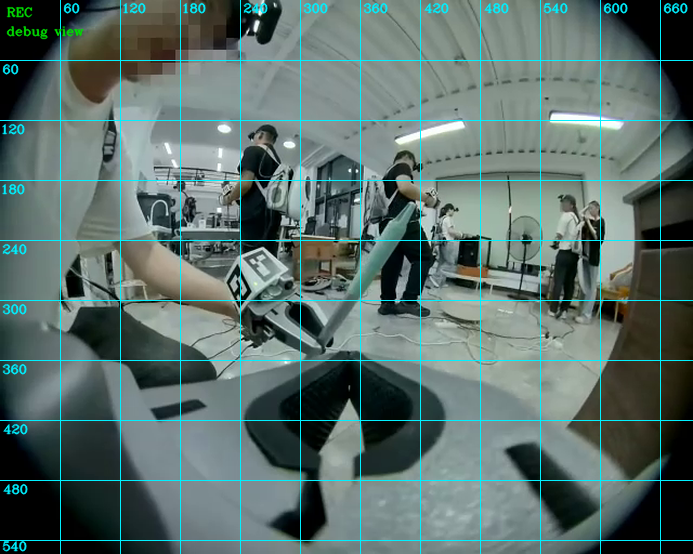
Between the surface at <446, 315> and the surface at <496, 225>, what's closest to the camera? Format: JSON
{"estimate": "surface at <446, 315>"}
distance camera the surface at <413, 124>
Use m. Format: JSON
{"estimate_m": 2.21}
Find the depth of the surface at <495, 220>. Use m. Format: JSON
{"estimate_m": 2.91}
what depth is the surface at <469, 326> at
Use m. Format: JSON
{"estimate_m": 1.28}
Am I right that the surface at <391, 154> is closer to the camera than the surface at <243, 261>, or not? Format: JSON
{"estimate": false}
